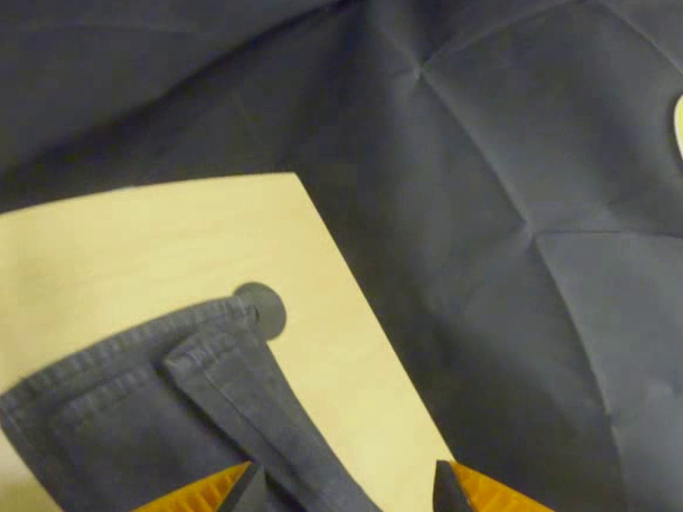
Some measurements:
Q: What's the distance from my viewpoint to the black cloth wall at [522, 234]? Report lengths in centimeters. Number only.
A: 55.7
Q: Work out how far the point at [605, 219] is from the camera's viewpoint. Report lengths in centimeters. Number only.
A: 46.9
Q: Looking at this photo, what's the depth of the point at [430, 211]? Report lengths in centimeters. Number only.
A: 64.9
